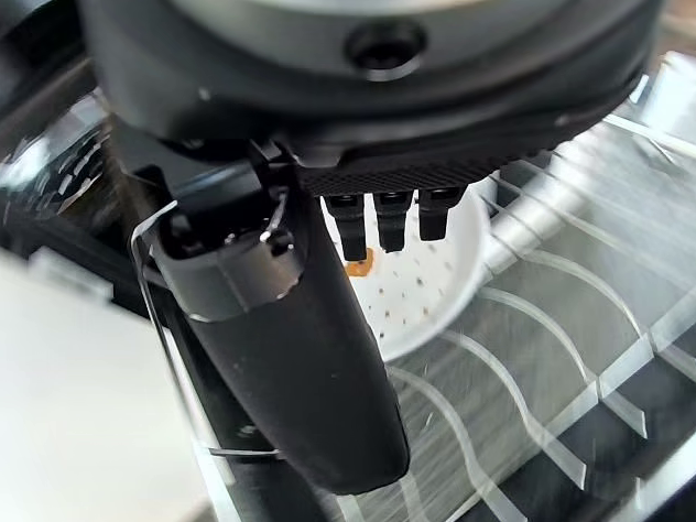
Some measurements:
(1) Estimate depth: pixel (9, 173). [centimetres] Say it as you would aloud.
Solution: Eighteen centimetres
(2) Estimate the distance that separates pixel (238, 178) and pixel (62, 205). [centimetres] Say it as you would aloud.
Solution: Twenty-three centimetres
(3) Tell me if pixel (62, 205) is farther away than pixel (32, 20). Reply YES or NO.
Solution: YES
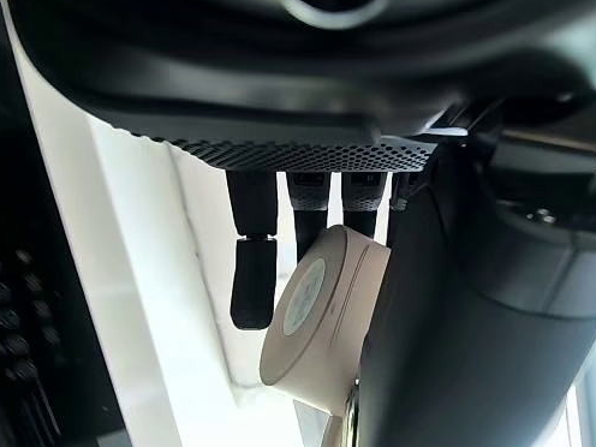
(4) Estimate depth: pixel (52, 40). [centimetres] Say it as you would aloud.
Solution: Five centimetres
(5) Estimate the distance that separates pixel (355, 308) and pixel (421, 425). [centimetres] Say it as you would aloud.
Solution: Five centimetres
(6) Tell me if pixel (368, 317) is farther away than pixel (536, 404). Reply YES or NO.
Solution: YES
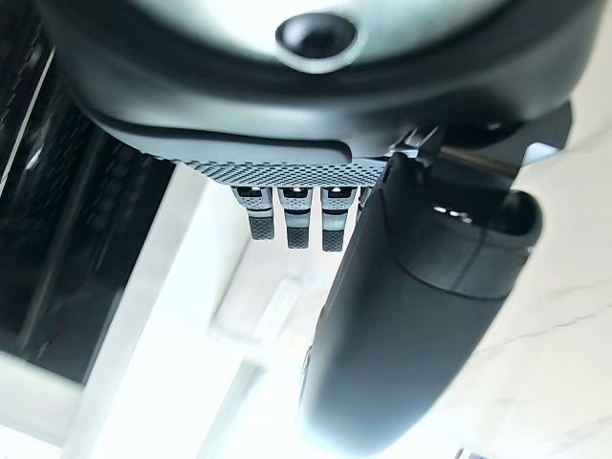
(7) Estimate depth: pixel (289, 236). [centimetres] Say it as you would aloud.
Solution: Twenty centimetres
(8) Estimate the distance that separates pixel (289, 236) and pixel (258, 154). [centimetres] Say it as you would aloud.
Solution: Fourteen centimetres
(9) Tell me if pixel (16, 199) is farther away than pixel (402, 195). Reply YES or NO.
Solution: YES
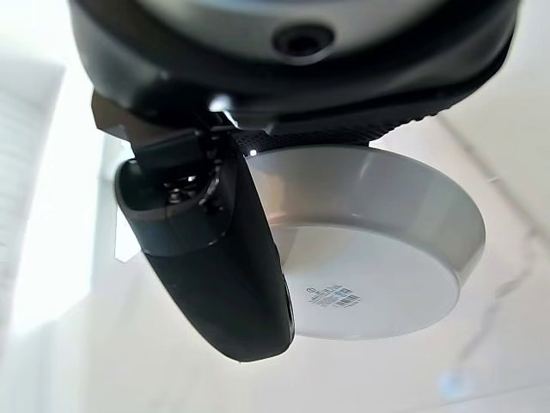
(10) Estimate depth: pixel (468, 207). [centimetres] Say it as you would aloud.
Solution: Thirteen centimetres
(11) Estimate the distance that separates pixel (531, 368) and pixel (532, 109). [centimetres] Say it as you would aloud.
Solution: Forty-three centimetres
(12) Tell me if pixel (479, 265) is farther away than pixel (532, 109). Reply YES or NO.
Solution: YES
